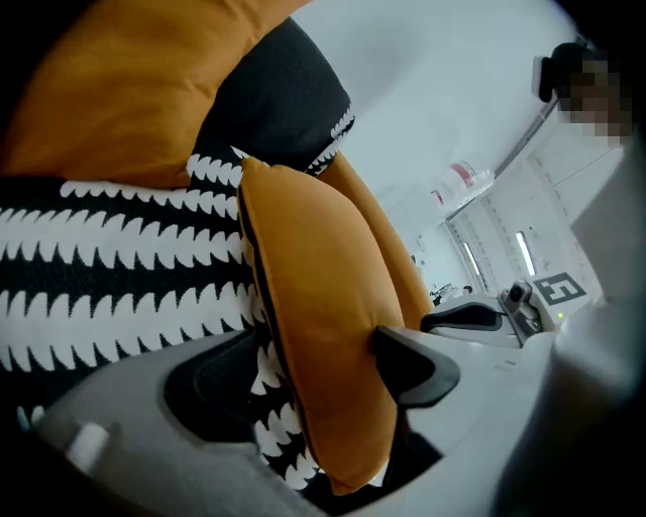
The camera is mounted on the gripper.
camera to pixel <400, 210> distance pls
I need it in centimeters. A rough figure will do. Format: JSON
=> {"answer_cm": 81}
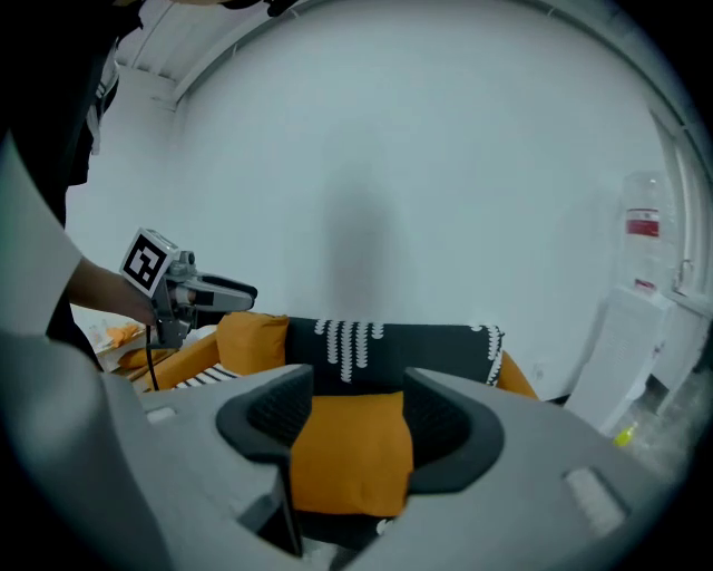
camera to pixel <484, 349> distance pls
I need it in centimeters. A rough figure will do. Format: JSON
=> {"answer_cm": 52}
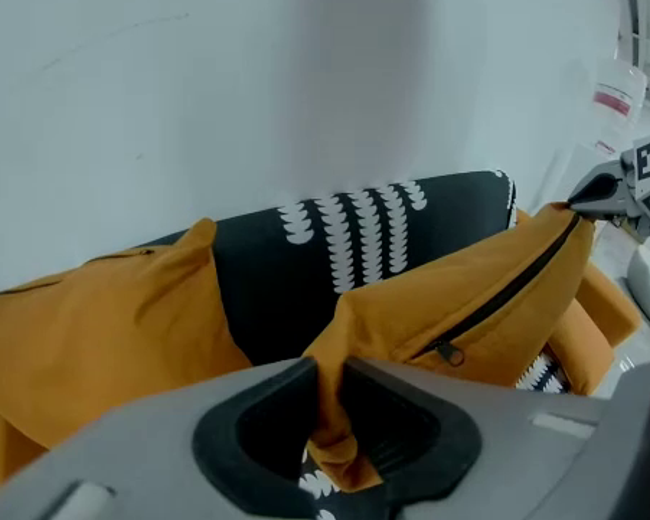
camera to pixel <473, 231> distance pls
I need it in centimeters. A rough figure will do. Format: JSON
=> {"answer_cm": 54}
